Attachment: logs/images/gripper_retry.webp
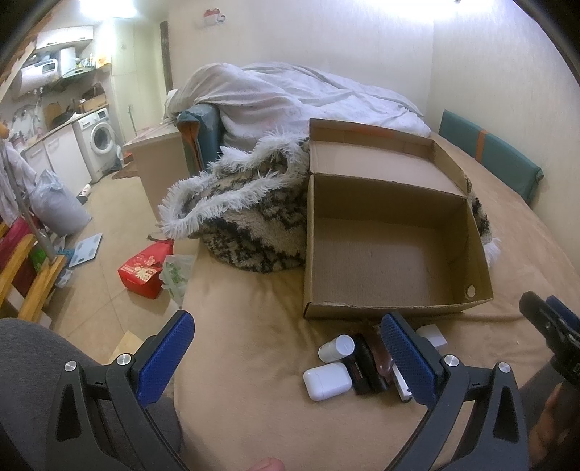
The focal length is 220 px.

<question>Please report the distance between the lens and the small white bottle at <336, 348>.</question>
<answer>~23.0 centimetres</answer>
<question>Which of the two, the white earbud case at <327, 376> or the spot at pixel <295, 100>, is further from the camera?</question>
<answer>the spot at pixel <295, 100></answer>
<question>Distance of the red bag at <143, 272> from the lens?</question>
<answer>~81.0 centimetres</answer>
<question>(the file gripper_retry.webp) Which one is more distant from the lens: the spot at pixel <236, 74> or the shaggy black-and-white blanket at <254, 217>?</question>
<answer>the spot at pixel <236, 74></answer>
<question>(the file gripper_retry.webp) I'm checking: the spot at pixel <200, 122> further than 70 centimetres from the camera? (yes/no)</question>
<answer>no</answer>
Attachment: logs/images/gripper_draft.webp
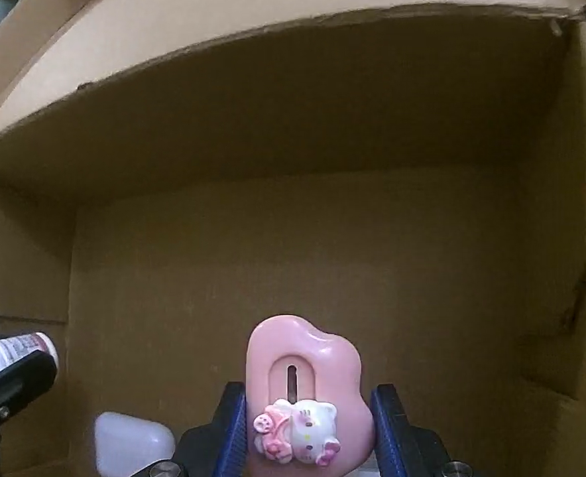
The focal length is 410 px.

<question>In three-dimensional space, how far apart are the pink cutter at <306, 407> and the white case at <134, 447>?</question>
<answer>~13.9 centimetres</answer>
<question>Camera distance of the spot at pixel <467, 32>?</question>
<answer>~9.1 centimetres</answer>
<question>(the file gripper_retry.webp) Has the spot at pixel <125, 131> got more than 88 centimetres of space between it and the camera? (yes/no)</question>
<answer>yes</answer>
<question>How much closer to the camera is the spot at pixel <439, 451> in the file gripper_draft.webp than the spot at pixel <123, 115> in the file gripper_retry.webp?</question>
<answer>186.0 centimetres</answer>
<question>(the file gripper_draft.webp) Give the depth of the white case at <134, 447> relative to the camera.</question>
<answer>~18.4 centimetres</answer>
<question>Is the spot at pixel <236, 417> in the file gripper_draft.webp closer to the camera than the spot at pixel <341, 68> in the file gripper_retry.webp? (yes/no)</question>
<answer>yes</answer>
